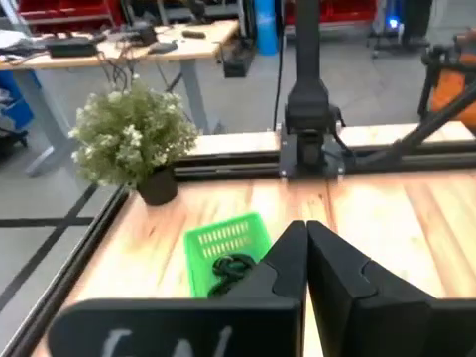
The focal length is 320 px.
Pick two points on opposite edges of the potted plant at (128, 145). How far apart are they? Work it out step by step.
Actual size ≈ 16.5 cm
Endpoints: (114, 183), (151, 89)
Apparent size = √((151 - 114)² + (183 - 89)²) = 101 px
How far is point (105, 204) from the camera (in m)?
0.602
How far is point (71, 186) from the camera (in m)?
2.142
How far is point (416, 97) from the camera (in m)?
2.728
